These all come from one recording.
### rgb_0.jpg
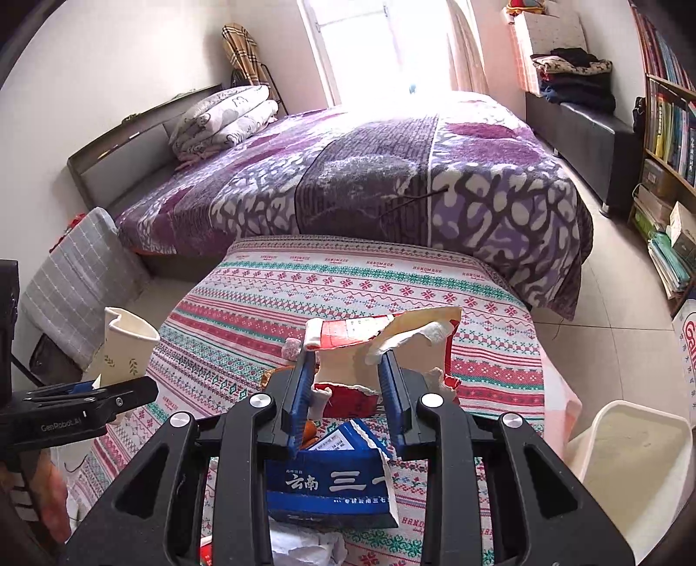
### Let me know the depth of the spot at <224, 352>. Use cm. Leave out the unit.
34.5

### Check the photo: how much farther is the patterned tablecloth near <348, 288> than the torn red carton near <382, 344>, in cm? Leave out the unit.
24.9

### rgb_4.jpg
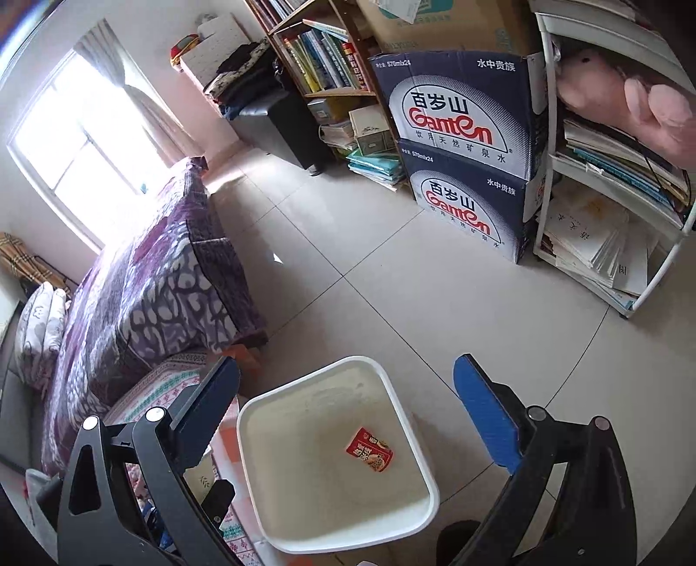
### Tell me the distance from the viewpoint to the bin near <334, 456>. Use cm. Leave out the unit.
44.4

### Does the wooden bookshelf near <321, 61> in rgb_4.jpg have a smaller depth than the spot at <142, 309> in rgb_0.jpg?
yes

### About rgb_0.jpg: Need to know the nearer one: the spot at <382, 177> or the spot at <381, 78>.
spot at <382, 177>

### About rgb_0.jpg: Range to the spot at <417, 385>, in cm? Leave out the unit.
9.0

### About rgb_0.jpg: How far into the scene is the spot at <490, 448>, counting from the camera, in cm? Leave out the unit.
6.0

